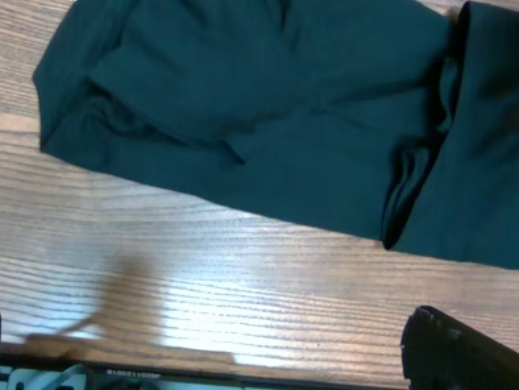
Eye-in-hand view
<question>Does the black fabric at (257, 83) appear on the left or right relative to the tool tip?</question>
<answer>Right.</answer>
<question>How far in the gripper's pointing direction does the black fabric at (257, 83) lie beyond the fingertips?</question>
<answer>Approximately 299 millimeters.</answer>
